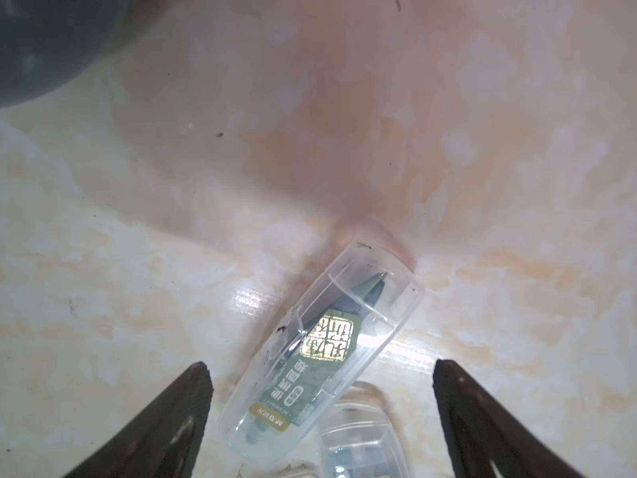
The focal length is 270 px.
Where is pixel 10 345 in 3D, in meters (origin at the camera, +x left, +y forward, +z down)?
(0.168, 0.147, 0.055)

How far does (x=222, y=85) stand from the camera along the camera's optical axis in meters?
0.110

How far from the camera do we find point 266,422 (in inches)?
5.37

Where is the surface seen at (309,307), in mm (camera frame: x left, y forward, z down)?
(4, 129, 30)

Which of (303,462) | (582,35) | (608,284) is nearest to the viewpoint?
(582,35)

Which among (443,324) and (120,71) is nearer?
(120,71)

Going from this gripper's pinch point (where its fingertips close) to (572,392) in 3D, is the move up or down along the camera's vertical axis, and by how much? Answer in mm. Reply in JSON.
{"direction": "down", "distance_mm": 31}

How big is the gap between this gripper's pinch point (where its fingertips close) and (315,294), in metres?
0.042

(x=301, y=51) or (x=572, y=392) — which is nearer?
(x=301, y=51)

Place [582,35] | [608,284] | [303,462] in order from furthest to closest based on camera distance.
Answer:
[303,462] > [608,284] > [582,35]

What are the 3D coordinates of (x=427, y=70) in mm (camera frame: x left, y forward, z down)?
(-44, 107, -65)

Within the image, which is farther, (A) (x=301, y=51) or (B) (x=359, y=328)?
(B) (x=359, y=328)

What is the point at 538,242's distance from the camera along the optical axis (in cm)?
12.6

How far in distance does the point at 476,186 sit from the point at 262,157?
3.80 inches

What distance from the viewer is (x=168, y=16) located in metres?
0.104

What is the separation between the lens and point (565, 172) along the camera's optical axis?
118 millimetres

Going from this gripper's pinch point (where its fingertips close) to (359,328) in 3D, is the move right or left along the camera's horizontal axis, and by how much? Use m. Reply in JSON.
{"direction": "right", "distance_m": 0.019}

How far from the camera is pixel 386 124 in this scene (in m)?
0.113

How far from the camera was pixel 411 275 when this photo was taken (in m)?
0.131

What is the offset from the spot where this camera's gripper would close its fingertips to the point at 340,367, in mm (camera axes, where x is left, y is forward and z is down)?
(-10, 29, 8)

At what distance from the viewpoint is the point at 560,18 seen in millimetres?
102

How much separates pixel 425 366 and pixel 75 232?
0.187 metres

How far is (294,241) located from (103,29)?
10.0cm

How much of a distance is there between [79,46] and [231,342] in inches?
5.05

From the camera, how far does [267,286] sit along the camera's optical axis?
0.439ft

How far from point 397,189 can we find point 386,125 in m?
0.026

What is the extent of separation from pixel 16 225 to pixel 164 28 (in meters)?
0.114
